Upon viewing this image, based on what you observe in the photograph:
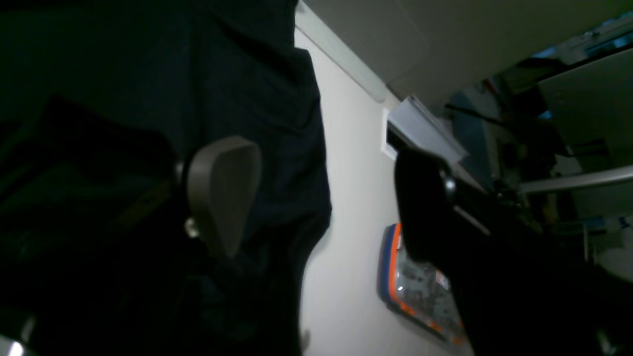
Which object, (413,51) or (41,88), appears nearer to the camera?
(41,88)

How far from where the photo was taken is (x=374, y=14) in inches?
15.12

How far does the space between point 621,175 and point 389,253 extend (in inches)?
32.93

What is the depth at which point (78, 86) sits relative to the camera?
0.609 feet

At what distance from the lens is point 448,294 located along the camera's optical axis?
0.39 meters

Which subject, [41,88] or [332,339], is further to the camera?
[332,339]

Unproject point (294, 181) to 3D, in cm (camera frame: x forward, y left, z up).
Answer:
(28.7, 2.3, -0.3)

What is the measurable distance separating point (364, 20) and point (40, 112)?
0.38 metres

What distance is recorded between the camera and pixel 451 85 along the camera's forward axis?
0.46m

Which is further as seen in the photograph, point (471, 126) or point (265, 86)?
point (471, 126)

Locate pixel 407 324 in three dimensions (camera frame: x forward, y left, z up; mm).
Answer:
(348, -116, -188)

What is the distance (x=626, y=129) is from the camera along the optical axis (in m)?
0.72

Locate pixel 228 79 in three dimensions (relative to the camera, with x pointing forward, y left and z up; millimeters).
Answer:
(266, 87, 97)

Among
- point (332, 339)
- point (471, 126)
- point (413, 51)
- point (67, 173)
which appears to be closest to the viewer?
point (67, 173)

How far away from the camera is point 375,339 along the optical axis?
1.003 feet

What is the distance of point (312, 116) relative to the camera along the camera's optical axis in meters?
0.33

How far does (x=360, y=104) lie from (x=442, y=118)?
0.902ft

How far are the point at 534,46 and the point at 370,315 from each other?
1.448ft

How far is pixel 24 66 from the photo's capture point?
0.17 m

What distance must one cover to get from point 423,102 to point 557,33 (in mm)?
197

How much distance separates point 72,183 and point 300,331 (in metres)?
0.21

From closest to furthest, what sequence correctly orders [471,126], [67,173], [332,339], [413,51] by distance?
[67,173], [332,339], [413,51], [471,126]

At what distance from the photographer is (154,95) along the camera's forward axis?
0.22 m
